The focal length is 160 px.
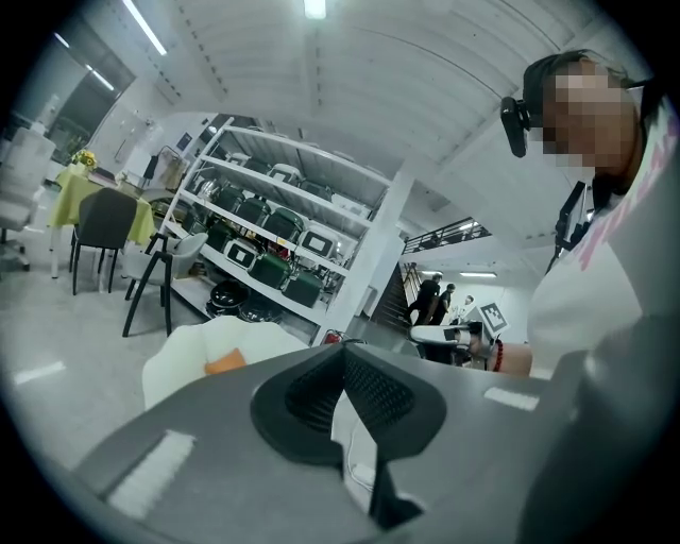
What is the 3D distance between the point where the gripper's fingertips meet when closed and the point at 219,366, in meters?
0.82

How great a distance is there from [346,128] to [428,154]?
111.7 cm

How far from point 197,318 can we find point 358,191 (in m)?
2.05

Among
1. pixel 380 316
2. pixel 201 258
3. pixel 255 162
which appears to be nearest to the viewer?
pixel 255 162

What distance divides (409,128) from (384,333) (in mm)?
3563

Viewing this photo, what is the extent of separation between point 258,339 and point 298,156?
1629 mm

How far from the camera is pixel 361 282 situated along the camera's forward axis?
1.64m

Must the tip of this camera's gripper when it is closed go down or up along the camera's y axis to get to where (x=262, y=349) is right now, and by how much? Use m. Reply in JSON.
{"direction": "down", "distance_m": 0.390}

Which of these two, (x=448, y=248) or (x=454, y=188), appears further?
(x=448, y=248)

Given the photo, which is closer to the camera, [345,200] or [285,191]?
[285,191]

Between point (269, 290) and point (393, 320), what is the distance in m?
3.63

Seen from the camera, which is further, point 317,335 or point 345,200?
point 345,200

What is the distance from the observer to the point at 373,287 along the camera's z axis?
3681 mm

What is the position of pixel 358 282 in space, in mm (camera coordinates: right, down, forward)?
(176, 146, 1641)

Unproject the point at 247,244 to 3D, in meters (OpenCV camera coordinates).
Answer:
(-0.844, -0.206, 1.301)

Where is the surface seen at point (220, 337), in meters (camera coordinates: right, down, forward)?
(-0.617, 0.355, 0.663)

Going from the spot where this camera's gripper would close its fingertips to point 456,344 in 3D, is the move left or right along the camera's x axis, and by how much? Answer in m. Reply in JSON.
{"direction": "right", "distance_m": 0.191}

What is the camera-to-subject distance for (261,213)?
4.282ft

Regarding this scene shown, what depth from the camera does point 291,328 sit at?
1661 millimetres

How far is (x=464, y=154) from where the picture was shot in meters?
1.24

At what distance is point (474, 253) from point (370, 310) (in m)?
2.82

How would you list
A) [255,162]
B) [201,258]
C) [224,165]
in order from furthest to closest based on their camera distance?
[201,258], [255,162], [224,165]

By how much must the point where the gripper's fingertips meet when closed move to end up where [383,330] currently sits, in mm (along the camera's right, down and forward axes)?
(904, 1337, 3214)

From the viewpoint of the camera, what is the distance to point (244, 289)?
56.54 inches

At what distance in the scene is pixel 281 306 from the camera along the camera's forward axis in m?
1.51

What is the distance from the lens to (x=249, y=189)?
1679 millimetres

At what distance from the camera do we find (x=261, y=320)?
1.26 metres
